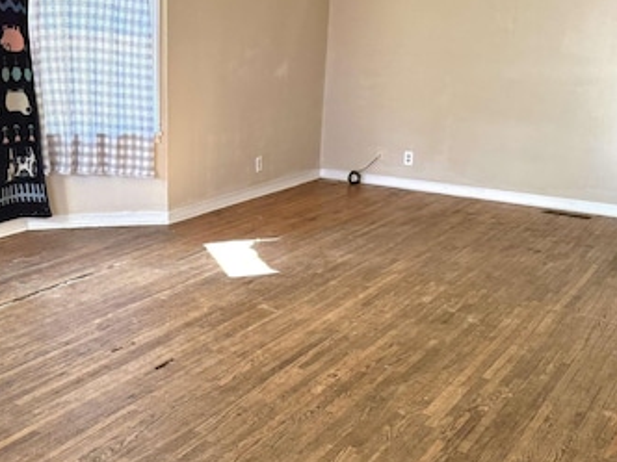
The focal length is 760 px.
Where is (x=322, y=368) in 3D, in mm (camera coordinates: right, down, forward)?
(52, 584, 3291)

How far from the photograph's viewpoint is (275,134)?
6.44 meters

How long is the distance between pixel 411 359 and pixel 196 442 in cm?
117

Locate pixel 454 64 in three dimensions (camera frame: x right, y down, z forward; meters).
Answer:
(1.19, -1.39, 6.51)

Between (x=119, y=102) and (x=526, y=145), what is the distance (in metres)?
3.32

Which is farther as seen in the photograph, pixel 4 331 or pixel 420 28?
pixel 420 28

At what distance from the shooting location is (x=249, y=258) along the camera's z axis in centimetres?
472

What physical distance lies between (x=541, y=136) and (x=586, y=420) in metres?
3.69

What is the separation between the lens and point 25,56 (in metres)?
4.60

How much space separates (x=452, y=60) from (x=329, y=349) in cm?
377

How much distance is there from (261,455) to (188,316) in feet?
4.18

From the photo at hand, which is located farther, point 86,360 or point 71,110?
point 71,110

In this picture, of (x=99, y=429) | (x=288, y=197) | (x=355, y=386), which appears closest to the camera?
(x=99, y=429)

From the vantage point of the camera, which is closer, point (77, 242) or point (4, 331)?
point (4, 331)

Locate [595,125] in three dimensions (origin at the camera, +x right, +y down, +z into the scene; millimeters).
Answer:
(2148, -808, 6131)

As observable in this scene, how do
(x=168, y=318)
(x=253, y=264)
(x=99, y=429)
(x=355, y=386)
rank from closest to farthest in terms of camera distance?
(x=99, y=429) < (x=355, y=386) < (x=168, y=318) < (x=253, y=264)

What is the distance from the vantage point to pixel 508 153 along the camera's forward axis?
6.48 m

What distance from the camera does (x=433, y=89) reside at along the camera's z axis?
21.8 ft

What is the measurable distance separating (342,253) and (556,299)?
1.28 metres

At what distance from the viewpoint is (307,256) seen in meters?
4.81

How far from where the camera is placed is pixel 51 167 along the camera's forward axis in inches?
193

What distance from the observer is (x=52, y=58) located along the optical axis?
473 centimetres

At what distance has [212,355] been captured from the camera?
3334 millimetres
